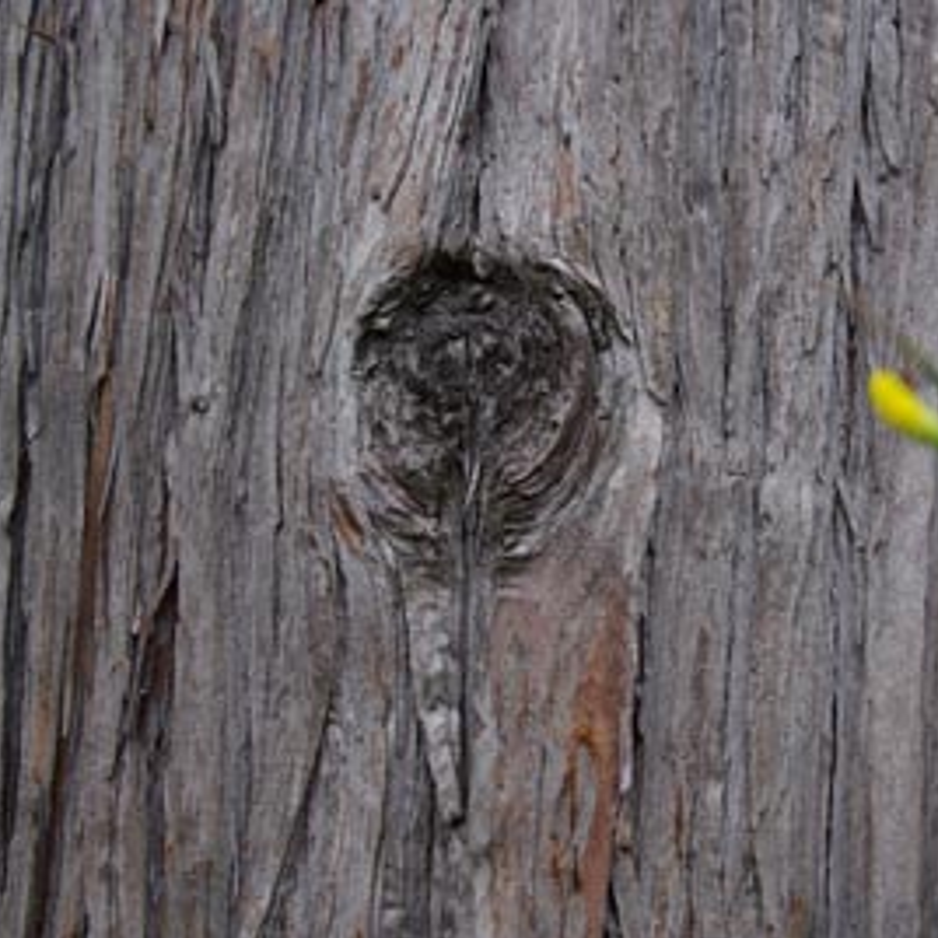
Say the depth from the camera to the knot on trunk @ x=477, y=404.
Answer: The depth is 62.2 cm.
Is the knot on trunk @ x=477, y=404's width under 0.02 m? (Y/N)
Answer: N
